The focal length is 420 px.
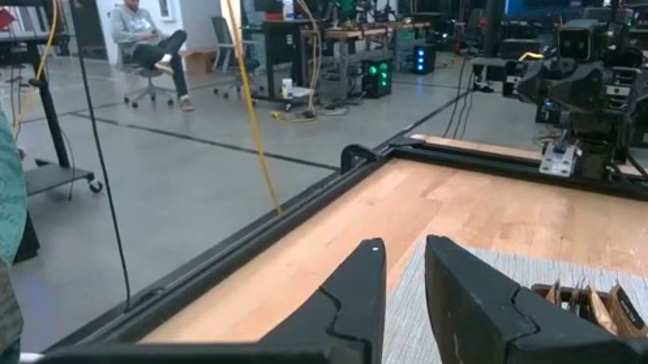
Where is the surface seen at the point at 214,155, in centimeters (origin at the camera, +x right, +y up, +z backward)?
(-90.8, 22.1, -363.8)

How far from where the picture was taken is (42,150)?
343.4 cm

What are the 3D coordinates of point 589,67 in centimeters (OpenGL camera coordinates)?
(34.7, 15.0, -51.5)

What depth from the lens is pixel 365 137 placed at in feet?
12.756

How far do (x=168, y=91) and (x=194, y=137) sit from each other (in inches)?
61.74

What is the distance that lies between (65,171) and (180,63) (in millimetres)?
2531

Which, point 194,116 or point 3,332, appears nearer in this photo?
point 3,332

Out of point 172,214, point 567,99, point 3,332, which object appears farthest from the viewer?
point 172,214

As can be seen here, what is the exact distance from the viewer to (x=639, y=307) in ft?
1.363

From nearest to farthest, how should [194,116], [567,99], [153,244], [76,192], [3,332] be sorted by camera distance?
[3,332]
[567,99]
[153,244]
[76,192]
[194,116]

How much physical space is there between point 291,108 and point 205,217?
259.5cm

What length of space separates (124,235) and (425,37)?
447.0cm

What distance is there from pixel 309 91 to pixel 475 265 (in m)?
4.961

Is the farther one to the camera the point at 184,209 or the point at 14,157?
the point at 184,209

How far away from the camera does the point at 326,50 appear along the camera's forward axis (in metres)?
5.142

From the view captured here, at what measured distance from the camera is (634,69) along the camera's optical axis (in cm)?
50.7

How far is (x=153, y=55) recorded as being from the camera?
505.9cm

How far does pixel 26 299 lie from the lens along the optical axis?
195.6 cm

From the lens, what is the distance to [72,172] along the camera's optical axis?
9.846 ft

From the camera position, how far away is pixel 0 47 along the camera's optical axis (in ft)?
7.878

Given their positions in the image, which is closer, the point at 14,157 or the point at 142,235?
the point at 14,157

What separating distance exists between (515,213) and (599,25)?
0.937ft

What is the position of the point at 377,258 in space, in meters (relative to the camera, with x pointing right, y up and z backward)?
(0.011, -0.016, -0.089)
